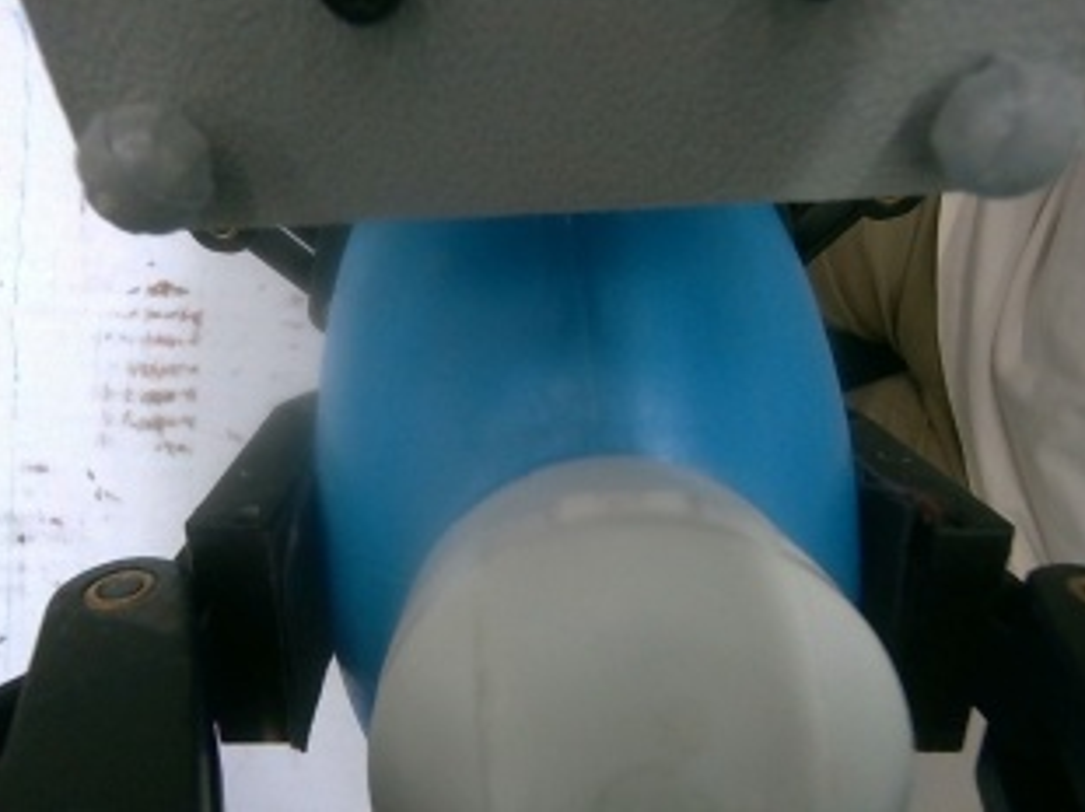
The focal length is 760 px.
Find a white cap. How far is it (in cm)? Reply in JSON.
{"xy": [638, 656], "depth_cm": 5.2}
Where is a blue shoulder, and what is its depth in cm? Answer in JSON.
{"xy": [586, 376], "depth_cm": 7.0}
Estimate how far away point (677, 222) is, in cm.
7.5
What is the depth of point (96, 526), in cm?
32.3
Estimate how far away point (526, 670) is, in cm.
5.2
